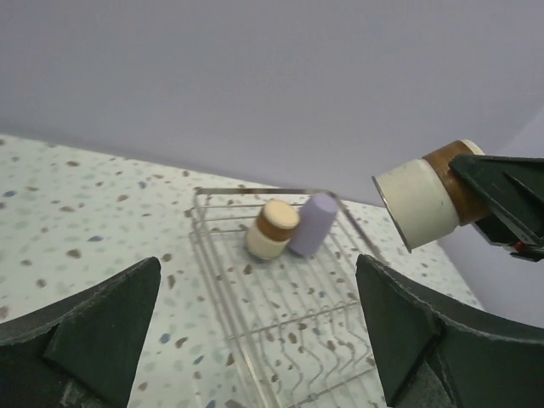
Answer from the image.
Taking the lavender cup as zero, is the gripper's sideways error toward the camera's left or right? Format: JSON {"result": "left"}
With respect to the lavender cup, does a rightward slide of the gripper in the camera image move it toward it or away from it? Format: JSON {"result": "toward it"}
